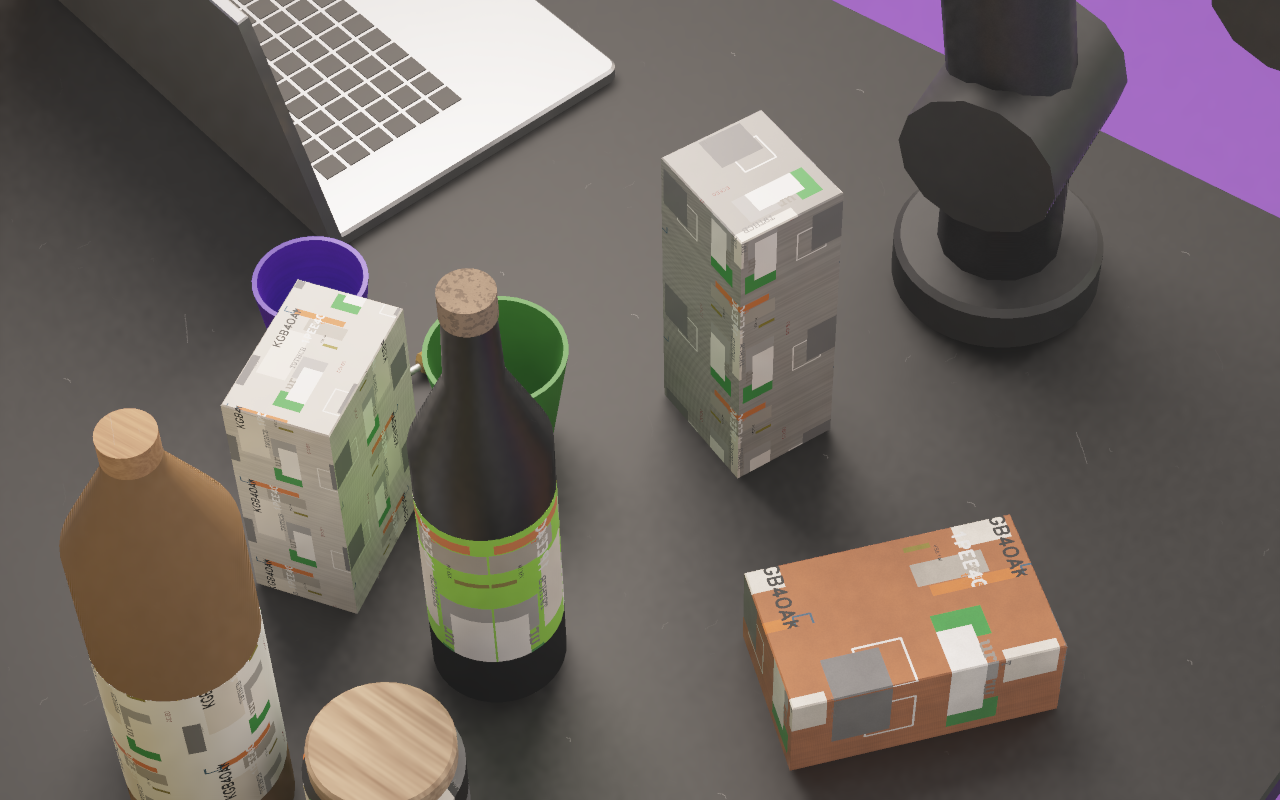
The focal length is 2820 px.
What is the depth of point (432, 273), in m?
1.78
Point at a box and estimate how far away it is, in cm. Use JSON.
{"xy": [750, 291], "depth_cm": 154.8}
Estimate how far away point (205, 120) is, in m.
1.84
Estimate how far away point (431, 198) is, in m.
1.82
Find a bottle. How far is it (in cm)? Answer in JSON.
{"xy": [486, 508], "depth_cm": 143.7}
